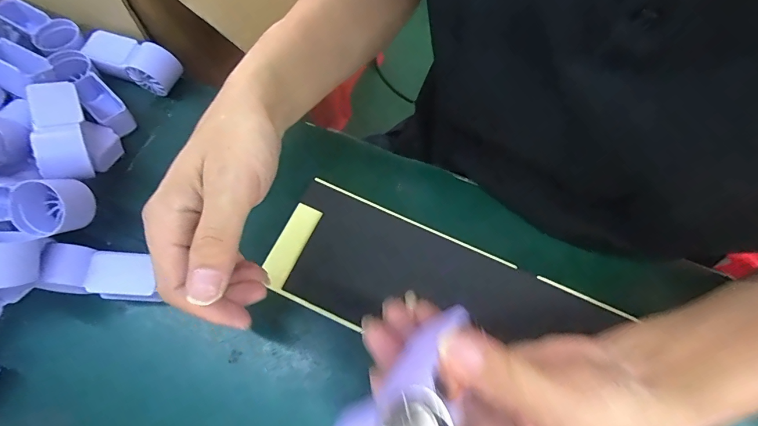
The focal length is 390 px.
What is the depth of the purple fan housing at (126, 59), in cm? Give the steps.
Opposite edges: (87, 40), (178, 79)
Actual span: about 9.5 cm
Span in pixels = sqrt((178 - 87)^2 + (79 - 40)^2) = 99 px
Depth = focal length * actual span / span in pixels = 390 * 9.5 / 99 = 37.4 cm
